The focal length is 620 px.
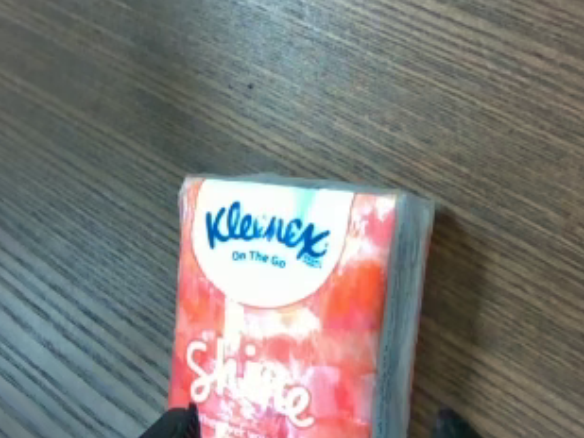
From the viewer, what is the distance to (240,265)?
128 millimetres

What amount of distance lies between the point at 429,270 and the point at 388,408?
1.31 inches

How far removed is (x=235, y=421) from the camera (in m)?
0.128

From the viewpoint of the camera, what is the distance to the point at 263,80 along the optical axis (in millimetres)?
158

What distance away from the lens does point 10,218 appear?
0.194 metres

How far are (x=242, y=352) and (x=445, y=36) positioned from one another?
8.4 centimetres

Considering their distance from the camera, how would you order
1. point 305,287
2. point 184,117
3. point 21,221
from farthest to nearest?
point 21,221 → point 184,117 → point 305,287

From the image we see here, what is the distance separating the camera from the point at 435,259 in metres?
0.140

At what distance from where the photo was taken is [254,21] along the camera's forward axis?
15.9cm

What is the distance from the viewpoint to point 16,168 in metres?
0.193

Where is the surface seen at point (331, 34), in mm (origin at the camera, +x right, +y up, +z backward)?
(10, 45, -150)

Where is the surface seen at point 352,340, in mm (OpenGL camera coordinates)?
(12, -23, -117)

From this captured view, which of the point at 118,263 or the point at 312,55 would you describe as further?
the point at 118,263

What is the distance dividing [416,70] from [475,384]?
73 millimetres

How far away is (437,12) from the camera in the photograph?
140mm

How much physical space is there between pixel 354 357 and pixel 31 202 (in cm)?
12.2

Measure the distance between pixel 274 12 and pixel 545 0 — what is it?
6.5 cm

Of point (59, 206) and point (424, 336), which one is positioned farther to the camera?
point (59, 206)

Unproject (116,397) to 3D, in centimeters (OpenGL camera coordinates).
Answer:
(-5.0, -5.1, -17.7)

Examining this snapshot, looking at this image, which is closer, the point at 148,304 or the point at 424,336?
the point at 424,336

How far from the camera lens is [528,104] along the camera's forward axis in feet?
0.431

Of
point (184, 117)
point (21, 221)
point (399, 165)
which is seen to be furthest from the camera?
point (21, 221)

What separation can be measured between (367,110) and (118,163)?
7.5 cm
